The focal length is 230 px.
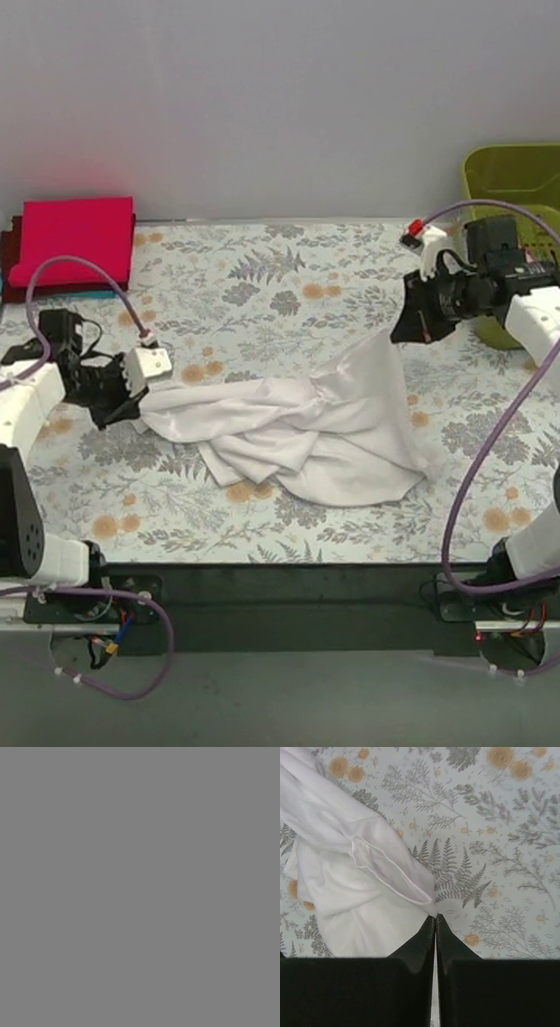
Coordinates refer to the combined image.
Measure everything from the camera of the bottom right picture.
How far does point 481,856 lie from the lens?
353 mm

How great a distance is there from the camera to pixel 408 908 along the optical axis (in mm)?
383

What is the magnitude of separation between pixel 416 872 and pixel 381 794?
0.525 ft

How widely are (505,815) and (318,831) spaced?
301 mm

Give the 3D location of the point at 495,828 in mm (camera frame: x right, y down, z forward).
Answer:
(118, -91, 348)

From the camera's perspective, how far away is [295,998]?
32 mm

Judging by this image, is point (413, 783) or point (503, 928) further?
point (413, 783)

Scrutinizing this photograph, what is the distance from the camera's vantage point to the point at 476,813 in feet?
1.172

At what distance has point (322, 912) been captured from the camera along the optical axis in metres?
0.393

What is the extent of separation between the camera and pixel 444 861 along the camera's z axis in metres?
0.370

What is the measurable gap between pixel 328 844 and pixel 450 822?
202mm

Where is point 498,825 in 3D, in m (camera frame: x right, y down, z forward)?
(0.123, -0.095, 0.347)

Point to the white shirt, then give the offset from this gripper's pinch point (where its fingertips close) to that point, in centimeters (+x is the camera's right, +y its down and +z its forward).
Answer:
(351, 858), offset (-12.5, -6.8, 24.6)

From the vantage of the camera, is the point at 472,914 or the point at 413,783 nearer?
the point at 472,914

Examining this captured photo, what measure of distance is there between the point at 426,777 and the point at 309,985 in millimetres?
403

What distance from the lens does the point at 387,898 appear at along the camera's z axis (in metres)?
0.393

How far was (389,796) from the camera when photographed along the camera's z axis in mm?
402

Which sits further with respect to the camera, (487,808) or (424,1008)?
(487,808)
